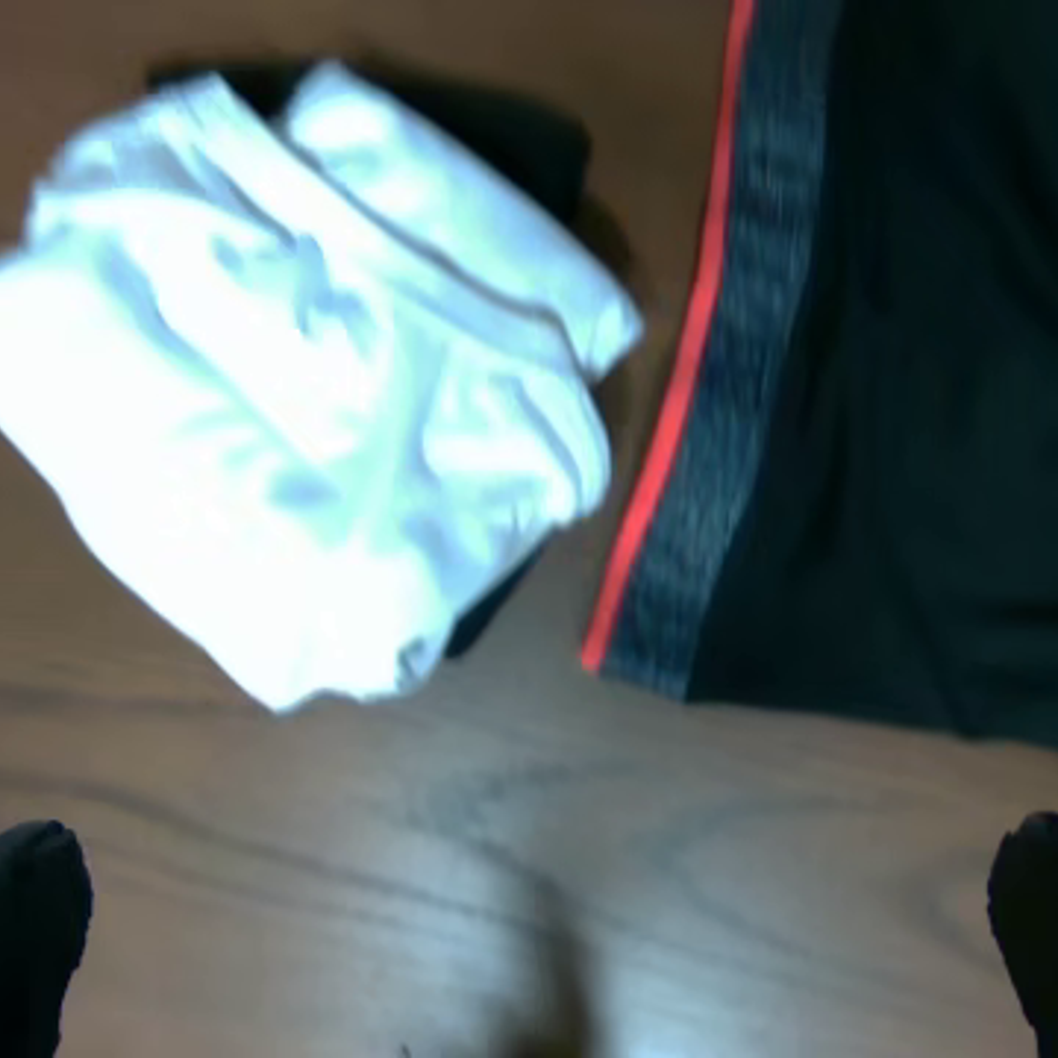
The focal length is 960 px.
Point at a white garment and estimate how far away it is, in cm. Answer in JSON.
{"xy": [283, 336], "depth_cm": 33.5}
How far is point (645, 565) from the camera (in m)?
0.402
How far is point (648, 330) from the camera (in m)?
0.405
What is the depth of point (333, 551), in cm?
32.7
